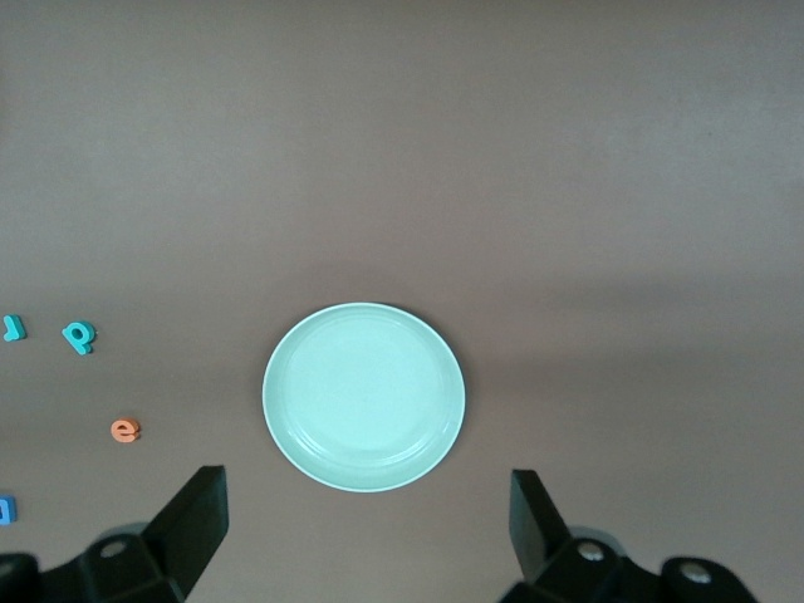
What is the Euclidean distance from the gripper fingertips to the pale mint-green plate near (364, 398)?
[A] 33.5 centimetres [B] 55.2 centimetres [C] 20.4 centimetres [D] 12.4 centimetres
A
